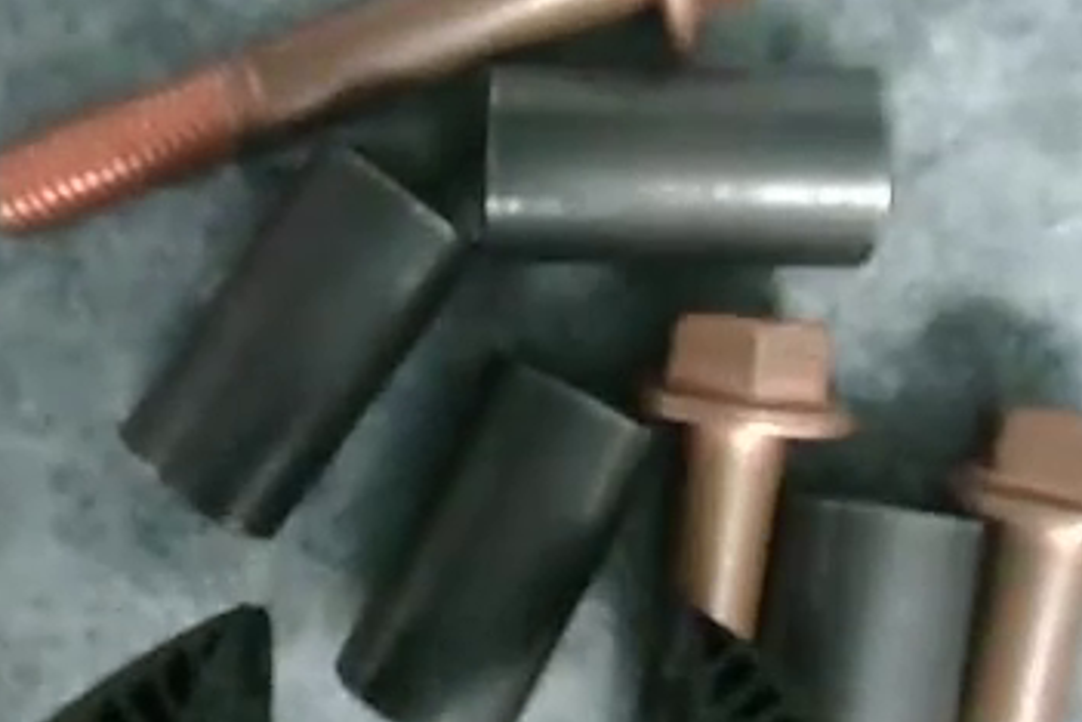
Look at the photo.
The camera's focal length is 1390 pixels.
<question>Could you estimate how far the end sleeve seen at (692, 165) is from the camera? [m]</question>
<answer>0.116 meters</answer>
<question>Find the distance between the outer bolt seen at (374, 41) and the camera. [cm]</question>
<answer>12.3 centimeters</answer>
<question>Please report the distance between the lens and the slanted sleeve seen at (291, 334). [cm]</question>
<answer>12.1 centimeters</answer>
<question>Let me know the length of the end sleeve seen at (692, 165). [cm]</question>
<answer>3.3 centimeters</answer>
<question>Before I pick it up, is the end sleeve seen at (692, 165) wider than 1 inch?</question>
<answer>nope</answer>
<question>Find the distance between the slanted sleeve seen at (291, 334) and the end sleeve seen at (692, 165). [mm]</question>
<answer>37 millimeters</answer>
